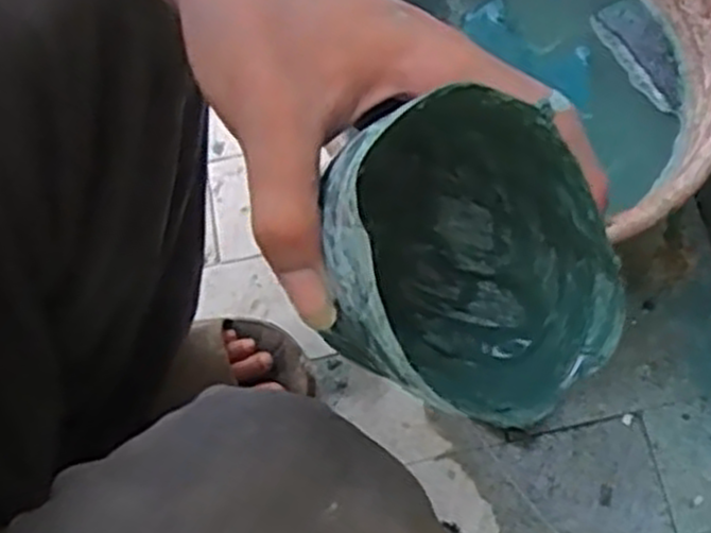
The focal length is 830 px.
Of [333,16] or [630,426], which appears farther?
[630,426]

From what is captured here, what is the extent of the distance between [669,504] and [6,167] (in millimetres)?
483

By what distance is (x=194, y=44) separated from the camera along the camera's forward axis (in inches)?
10.23

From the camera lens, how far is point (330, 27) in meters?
0.248

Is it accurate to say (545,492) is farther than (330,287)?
Yes

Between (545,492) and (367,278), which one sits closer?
(367,278)

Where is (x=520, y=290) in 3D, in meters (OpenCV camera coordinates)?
(0.056, 0.008, 0.278)

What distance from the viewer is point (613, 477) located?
59.5 centimetres

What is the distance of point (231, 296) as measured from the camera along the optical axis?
71.3 cm

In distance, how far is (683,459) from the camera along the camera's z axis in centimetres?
59.2

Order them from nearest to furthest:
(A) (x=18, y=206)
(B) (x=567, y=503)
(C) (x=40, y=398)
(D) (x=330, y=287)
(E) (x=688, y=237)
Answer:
(D) (x=330, y=287), (A) (x=18, y=206), (C) (x=40, y=398), (B) (x=567, y=503), (E) (x=688, y=237)

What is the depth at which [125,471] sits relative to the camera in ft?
0.851

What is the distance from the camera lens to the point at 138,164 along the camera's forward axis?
0.383 m

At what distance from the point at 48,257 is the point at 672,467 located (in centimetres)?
45.1

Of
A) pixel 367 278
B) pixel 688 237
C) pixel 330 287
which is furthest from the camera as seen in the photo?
pixel 688 237

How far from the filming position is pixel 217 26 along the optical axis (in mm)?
256

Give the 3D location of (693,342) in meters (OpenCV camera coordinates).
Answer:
(0.268, 0.060, 0.628)

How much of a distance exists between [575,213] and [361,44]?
0.079 m

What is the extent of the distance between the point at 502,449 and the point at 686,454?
0.459 feet

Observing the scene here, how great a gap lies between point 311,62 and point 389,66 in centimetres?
2.3

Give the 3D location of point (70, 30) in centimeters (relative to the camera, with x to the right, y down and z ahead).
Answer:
(-10.0, -8.3, 32.3)

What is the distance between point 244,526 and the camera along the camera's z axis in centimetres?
23.3

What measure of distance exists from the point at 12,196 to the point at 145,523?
172mm
